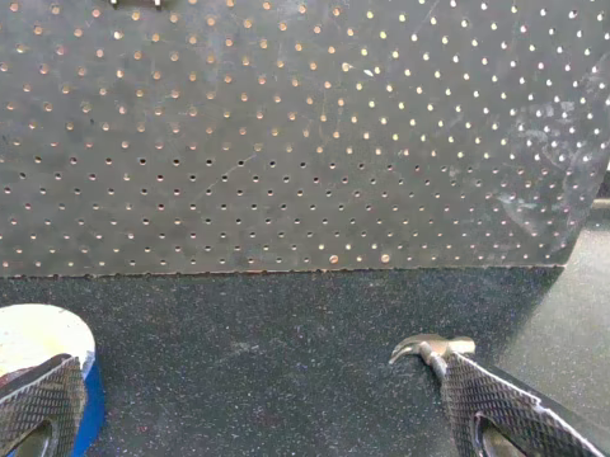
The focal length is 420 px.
Question: For this image, determine the depth of pixel (242, 296). (Unit: cm)
Answer: Seen from the camera, pixel (242, 296) lies at a depth of 34.9 centimeters.

Question: Next: pixel (535, 335) or pixel (57, 36), which is closer to the camera?
Answer: Out of pixel (535, 335) and pixel (57, 36), closest to the camera is pixel (57, 36).

Question: Is it the case that pixel (600, 337) lies farther from the camera than pixel (379, 424)? True or false?
Answer: True

Question: how far pixel (242, 296) from pixel (57, 36)
(Unit: cm)
Answer: distance from pixel (242, 296) to pixel (57, 36) is roughly 23.5 centimeters

